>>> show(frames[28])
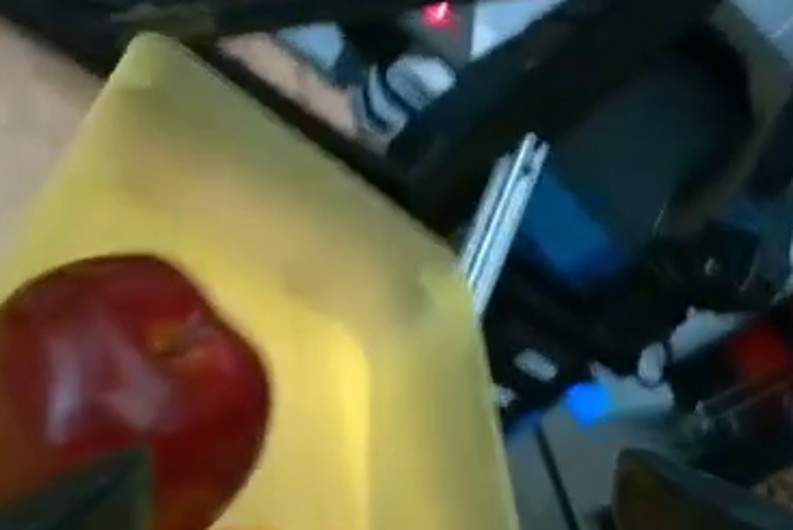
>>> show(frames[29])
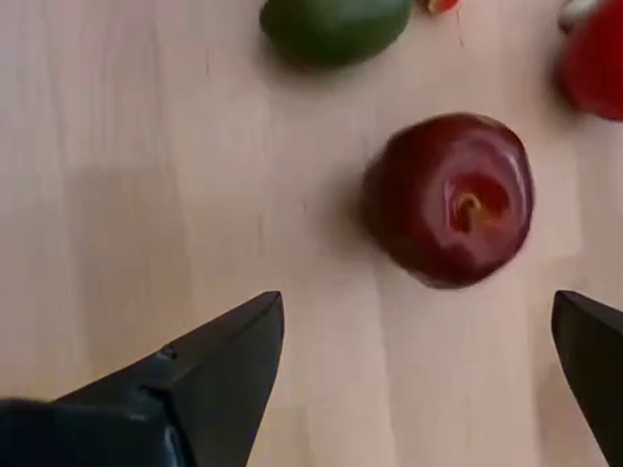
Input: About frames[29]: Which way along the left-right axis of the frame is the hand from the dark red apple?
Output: left
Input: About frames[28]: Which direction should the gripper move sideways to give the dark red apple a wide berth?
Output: right
